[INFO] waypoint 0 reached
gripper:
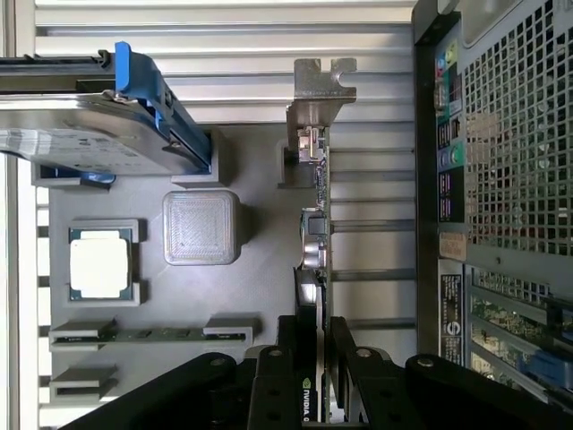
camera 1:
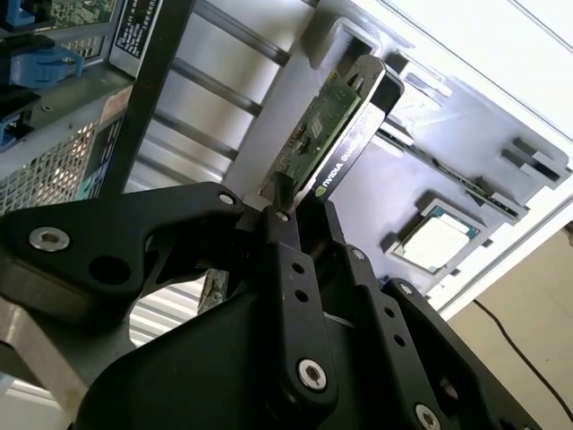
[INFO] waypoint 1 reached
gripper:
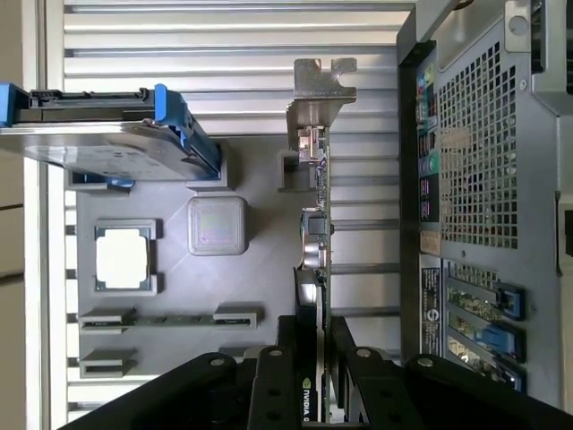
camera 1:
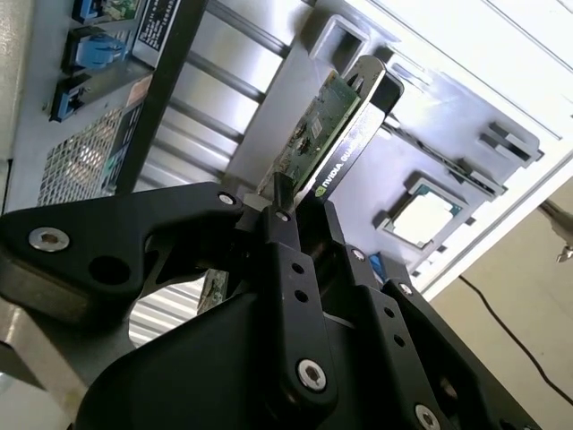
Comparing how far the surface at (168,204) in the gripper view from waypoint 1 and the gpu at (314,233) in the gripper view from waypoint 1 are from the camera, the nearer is the gpu at (314,233) in the gripper view from waypoint 1.
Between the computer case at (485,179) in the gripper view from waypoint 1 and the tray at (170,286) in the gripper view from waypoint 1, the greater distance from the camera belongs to the tray.
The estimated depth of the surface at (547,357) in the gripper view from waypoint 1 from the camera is 155 millimetres.
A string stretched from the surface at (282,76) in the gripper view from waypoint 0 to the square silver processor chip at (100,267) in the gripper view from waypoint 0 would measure 201 millimetres.
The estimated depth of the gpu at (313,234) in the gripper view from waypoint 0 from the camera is 168 millimetres.
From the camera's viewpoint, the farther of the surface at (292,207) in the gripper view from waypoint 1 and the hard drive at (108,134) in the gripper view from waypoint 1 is the surface at (292,207) in the gripper view from waypoint 1.
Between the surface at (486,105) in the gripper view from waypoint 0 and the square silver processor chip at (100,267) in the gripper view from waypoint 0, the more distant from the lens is the square silver processor chip at (100,267) in the gripper view from waypoint 0.
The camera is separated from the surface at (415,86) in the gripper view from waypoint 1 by 293 millimetres.
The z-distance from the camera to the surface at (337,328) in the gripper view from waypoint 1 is 149 millimetres.
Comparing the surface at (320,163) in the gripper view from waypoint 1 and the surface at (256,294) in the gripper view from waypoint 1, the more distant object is the surface at (256,294) in the gripper view from waypoint 1.
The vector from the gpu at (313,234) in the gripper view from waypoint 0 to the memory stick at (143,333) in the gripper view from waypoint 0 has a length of 174 millimetres.
